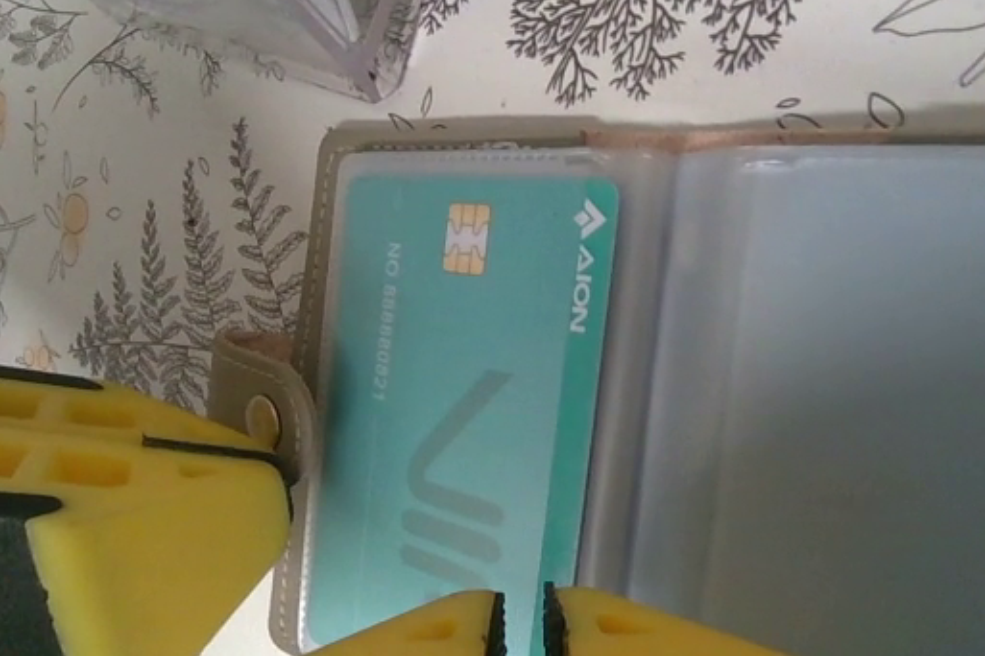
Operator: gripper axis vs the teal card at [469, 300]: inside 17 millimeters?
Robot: nope
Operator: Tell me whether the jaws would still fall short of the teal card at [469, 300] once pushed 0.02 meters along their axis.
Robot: yep
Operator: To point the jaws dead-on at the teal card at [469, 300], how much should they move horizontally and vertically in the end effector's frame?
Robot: 8 millimeters left, then 27 millimeters up
